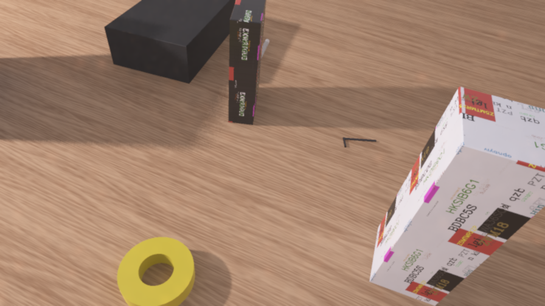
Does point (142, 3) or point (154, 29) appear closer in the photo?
point (154, 29)

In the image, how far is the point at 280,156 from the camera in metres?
0.48

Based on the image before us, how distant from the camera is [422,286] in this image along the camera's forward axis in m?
0.34

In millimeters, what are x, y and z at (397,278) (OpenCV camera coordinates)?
(121, 122, 345)

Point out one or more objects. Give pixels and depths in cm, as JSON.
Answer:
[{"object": "box", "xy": [169, 36], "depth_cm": 53.8}, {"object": "hex key", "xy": [356, 139], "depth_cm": 51.4}]

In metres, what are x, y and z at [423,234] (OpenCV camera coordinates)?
(0.123, 0.066, 0.291)

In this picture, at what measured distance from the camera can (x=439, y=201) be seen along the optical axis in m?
0.26

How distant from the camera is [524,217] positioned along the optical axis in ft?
0.81

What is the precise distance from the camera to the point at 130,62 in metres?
0.57

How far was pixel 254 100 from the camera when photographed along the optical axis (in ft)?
1.59

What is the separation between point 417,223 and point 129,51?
1.596ft

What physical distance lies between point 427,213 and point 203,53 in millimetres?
448

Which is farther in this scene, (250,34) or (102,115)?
(102,115)

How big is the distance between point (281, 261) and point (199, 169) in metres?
0.16

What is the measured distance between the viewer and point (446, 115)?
28.1cm

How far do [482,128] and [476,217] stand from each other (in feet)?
0.22

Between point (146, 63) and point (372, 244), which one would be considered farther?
point (146, 63)

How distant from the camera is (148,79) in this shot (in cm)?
56.8
